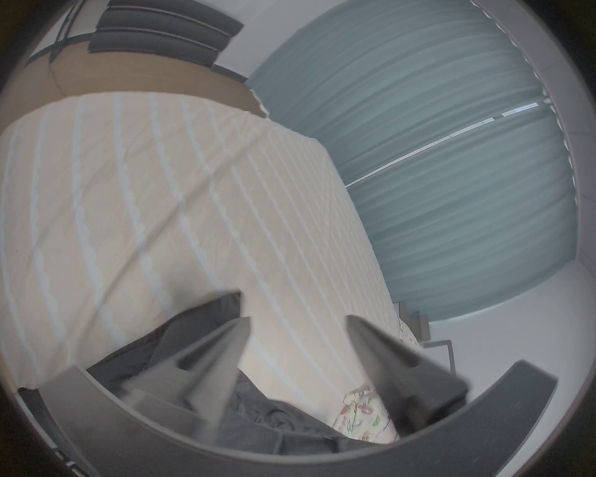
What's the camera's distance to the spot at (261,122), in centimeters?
Roughly 48.6 centimeters from the viewpoint.
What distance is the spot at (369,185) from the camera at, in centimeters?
123.2 centimeters or so.
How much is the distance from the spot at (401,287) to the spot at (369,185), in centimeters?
Approximately 104.2 centimeters.
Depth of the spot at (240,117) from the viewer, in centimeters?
It's 39.6 centimeters away.
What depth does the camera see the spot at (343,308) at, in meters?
Roughly 0.493 meters.
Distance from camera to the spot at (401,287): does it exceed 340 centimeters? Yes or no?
no
